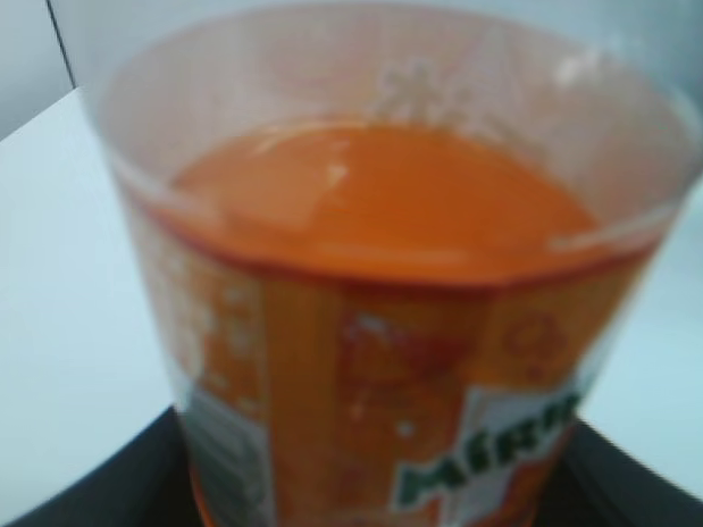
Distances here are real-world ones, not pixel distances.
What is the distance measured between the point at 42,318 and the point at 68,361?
4.0 centimetres

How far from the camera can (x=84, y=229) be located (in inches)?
14.28

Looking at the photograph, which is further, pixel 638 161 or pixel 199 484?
pixel 638 161

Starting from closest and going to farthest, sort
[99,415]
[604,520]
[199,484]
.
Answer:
1. [604,520]
2. [199,484]
3. [99,415]

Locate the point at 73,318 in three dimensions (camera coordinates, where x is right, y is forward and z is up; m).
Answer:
(-0.147, 0.299, -0.029)

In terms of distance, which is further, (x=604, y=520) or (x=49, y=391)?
(x=49, y=391)

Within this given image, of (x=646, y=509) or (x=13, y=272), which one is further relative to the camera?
(x=13, y=272)

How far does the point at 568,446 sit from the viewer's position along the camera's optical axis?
8.8cm

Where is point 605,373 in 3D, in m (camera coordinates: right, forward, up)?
(0.118, 0.263, -0.051)

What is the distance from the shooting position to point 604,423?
0.243m

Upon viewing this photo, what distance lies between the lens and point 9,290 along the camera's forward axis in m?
0.316

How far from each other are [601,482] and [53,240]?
1.170ft

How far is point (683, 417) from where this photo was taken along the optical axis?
0.244 m

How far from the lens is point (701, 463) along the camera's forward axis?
22.5cm

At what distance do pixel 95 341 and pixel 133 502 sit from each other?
0.772 ft

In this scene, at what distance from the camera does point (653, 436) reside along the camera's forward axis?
0.238m

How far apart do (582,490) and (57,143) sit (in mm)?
483

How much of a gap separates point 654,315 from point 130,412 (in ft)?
0.855

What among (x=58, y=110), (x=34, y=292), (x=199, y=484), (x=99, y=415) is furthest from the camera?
(x=58, y=110)

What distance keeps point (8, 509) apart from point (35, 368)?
0.073 meters

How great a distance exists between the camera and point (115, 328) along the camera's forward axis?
0.294 meters

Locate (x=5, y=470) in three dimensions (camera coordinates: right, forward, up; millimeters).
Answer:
(-139, 229, -83)

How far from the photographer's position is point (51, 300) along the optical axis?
0.310 meters
